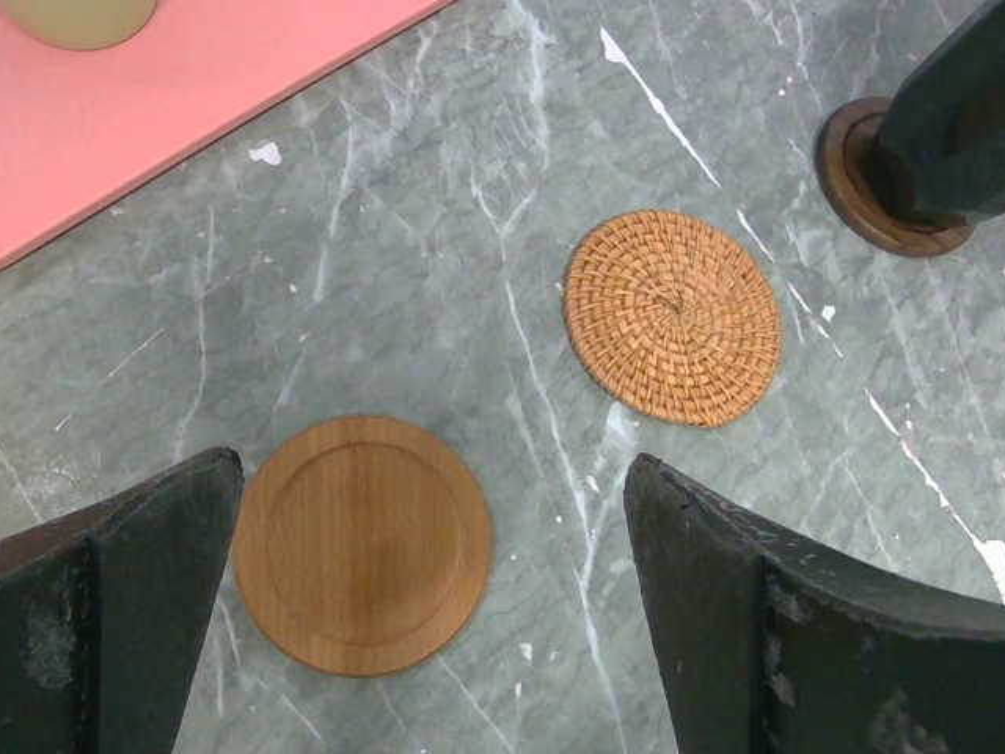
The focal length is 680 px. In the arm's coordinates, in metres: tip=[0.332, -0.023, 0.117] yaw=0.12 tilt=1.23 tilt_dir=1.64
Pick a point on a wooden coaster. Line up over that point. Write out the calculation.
Wooden coaster: at (363, 522)
Spot straight below the gripper: (397, 520)
Error right in the picture ≈ -0.012 m
Error up in the picture ≈ -0.002 m
Picture right, in the arm's axes = (cos(yaw), sin(yaw)) = (cos(0.12), sin(0.12)) = (0.993, 0.120)
Picture up, in the arm's axes = (-sin(yaw), cos(yaw)) = (-0.120, 0.993)
Move = error right * picture right + error up * picture up = -0.012 * (0.993, 0.120) + (-0.002) * (-0.120, 0.993) = (-0.012, -0.003) m
Target = tip + move = (0.332, -0.023) + (-0.012, -0.003) = (0.320, -0.026) m
Length of the move = sqrt((-0.012)^2 + (-0.003)^2) = 0.012 m
Lined up to begin with (within 0.02 m)? 0.012 < 0.02, so yes
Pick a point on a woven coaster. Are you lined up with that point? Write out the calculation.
Woven coaster: at (672, 322)
Spot straight below the gripper: (397, 520)
Error right in the picture ≈ 0.113 m
Error up in the picture ≈ 0.086 m
Picture right, in the arm's axes = (cos(yaw), sin(yaw)) = (cos(0.12), sin(0.12)) = (0.993, 0.120)
Picture up, in the arm's axes = (-sin(yaw), cos(yaw)) = (-0.120, 0.993)
Move = error right * picture right + error up * picture up = 0.113 * (0.993, 0.120) + 0.086 * (-0.120, 0.993) = (0.102, 0.099) m
Target = tip + move = (0.332, -0.023) + (0.102, 0.099) = (0.434, 0.076) m
Length of the move = sqrt(0.102^2 + 0.099^2) = 0.142 m
Lined up (within 0.02 m)? 0.142 >= 0.02, so no
